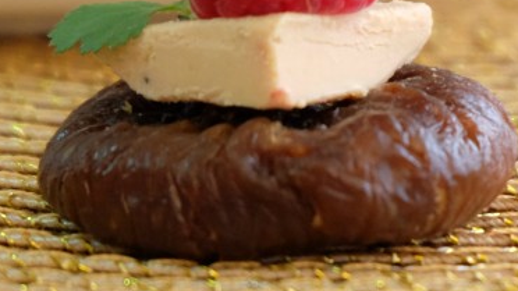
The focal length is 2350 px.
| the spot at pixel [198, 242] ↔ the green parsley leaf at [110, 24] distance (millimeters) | 23 |
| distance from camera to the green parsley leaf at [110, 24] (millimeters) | 219 |
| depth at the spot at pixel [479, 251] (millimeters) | 218 |
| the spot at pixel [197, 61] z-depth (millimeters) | 215 |
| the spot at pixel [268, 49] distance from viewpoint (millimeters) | 211 |
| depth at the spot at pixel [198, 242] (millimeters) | 212 |
